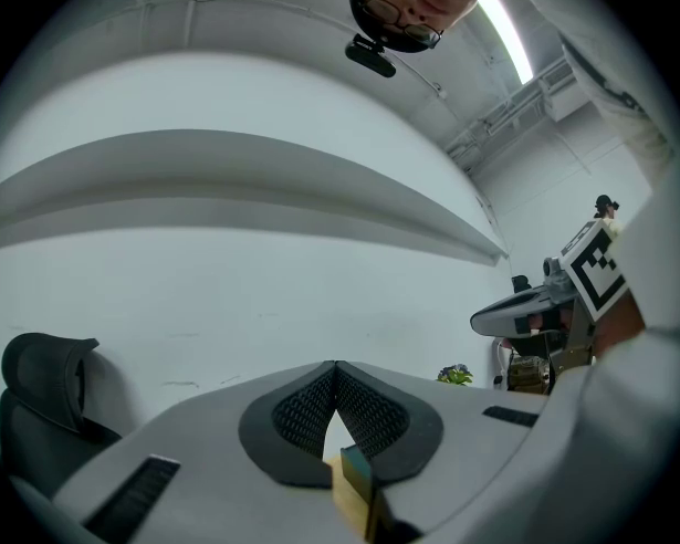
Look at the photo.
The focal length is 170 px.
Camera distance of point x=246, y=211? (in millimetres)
395 millimetres.
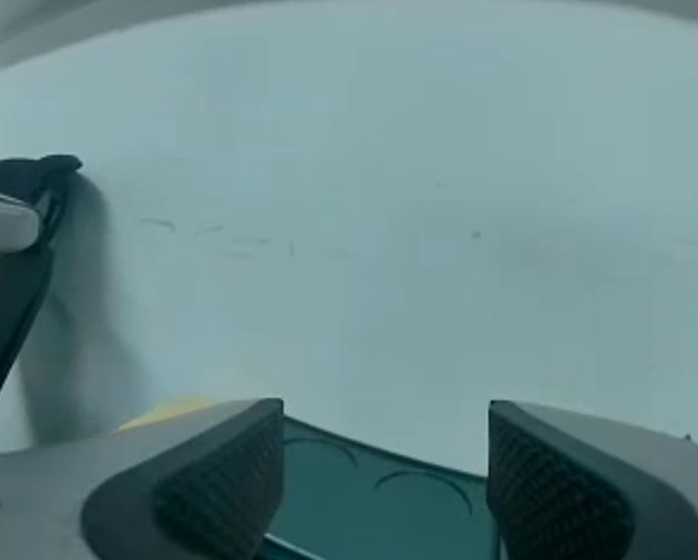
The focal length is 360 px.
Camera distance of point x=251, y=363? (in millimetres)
490 millimetres.
